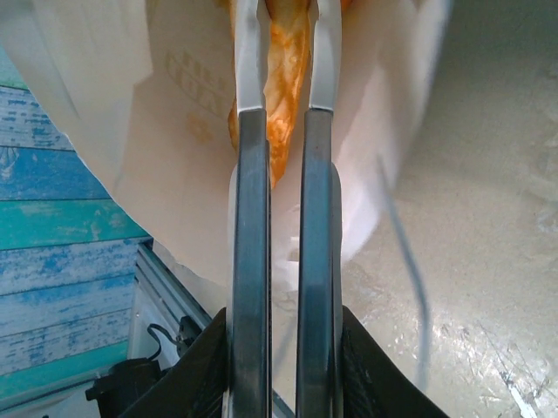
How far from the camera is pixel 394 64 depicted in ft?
0.81

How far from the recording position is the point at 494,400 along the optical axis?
203mm

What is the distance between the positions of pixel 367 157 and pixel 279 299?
6.75 inches

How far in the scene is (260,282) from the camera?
0.237 feet

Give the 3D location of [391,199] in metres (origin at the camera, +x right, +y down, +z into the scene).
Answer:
(0.082, -0.005, 0.251)

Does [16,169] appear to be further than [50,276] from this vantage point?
No

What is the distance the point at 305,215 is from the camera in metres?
0.08

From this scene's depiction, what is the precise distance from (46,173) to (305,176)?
569mm

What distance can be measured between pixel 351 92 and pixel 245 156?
0.721 feet

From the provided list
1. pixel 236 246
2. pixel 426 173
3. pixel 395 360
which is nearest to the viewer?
pixel 236 246

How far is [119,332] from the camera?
702 millimetres

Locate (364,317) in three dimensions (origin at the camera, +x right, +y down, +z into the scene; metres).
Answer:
(0.068, 0.088, 0.272)

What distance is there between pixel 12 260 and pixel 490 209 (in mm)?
641

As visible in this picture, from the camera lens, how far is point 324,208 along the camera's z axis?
7.7cm

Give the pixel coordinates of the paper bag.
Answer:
[166, 112]

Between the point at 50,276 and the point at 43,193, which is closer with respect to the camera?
the point at 43,193

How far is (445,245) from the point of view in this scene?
0.22 m

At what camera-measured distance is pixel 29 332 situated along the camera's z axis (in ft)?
1.92
